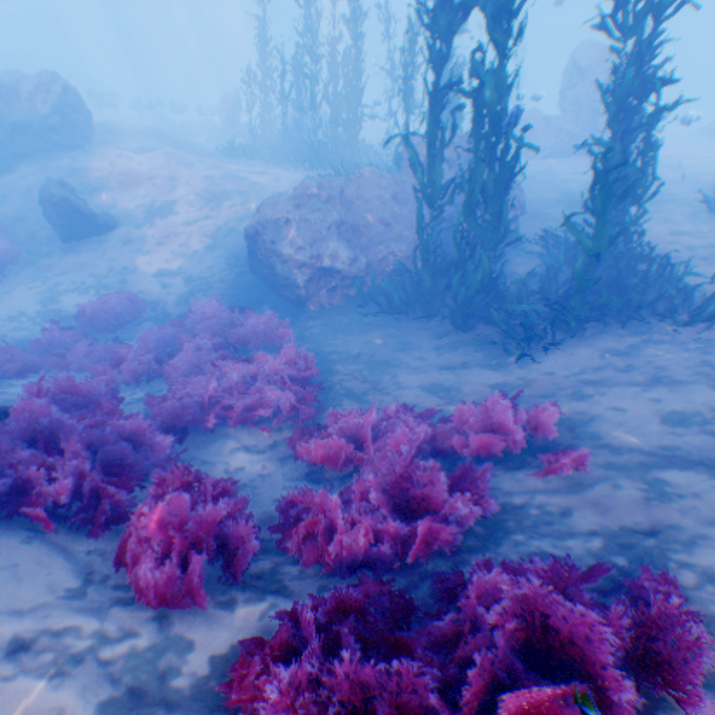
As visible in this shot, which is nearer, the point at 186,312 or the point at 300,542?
the point at 300,542

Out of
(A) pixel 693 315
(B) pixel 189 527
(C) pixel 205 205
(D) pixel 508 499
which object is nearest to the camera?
(B) pixel 189 527

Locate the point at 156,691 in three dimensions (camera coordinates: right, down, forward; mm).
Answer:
(-1060, 1745, 2886)

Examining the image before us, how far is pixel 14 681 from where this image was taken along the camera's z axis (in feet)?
9.14

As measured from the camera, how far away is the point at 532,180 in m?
18.5

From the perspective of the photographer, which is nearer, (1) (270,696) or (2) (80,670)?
(1) (270,696)

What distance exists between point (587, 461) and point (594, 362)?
306cm

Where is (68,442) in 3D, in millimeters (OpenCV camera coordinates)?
(-2525, 735, 4664)

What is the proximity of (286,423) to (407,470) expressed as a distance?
321cm

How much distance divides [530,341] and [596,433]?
269 centimetres

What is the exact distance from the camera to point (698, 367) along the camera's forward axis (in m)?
7.42

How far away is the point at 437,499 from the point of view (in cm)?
433

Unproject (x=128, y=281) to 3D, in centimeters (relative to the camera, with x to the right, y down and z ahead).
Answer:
(-597, -199, 1391)

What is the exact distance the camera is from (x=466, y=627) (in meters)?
3.10

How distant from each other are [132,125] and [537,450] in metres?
26.4

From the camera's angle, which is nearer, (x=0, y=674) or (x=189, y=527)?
(x=0, y=674)

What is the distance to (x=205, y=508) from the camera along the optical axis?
3841 mm

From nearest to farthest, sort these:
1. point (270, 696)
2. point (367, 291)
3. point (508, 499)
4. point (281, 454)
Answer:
point (270, 696), point (508, 499), point (281, 454), point (367, 291)

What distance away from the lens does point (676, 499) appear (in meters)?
4.89

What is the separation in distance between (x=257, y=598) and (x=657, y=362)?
250 inches

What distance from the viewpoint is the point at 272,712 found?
7.51ft

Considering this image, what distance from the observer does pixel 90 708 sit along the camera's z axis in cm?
273

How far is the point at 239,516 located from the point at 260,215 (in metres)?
9.53
